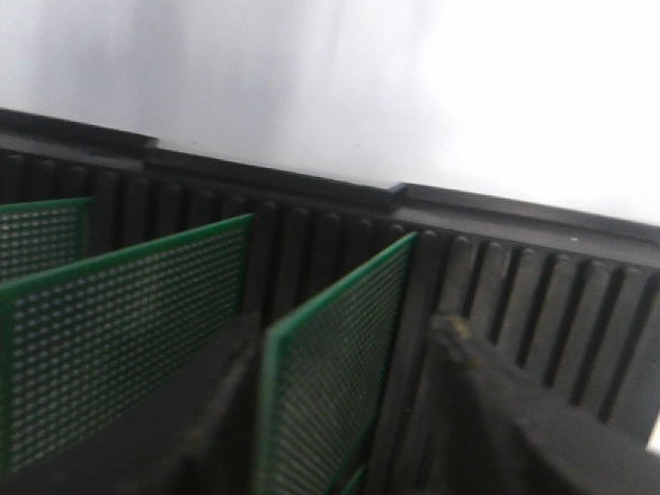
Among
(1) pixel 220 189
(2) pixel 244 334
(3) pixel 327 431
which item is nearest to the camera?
(2) pixel 244 334

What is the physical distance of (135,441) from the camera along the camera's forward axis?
0.070 m

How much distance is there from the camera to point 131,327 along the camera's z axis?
12.5cm

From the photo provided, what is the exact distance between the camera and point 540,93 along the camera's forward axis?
0.563 feet

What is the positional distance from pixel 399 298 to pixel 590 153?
7.9 cm

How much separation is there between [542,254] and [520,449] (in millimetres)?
94

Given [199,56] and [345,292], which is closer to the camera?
[345,292]

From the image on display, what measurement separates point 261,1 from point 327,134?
0.046 m

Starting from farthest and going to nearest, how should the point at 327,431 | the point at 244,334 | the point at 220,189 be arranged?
the point at 220,189 > the point at 327,431 > the point at 244,334

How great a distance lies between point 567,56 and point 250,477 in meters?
0.149

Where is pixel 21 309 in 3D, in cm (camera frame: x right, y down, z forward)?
(-5.3, 1.1, 9.8)

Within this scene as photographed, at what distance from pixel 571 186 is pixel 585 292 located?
0.137ft

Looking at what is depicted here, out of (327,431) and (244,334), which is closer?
(244,334)

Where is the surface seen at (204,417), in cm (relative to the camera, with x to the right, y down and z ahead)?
(-1.7, 2.3, 7.6)

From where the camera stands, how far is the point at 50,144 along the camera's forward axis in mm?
165

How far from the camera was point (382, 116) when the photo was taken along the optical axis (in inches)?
6.96

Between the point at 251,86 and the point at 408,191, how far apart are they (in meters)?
0.061

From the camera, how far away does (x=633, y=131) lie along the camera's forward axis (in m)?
0.172

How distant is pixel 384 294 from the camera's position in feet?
0.456

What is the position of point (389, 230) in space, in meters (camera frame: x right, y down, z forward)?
(0.016, -0.005, 0.149)

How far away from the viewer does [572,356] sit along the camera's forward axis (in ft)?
0.513

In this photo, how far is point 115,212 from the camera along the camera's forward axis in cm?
15.4

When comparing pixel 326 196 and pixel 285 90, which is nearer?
pixel 326 196
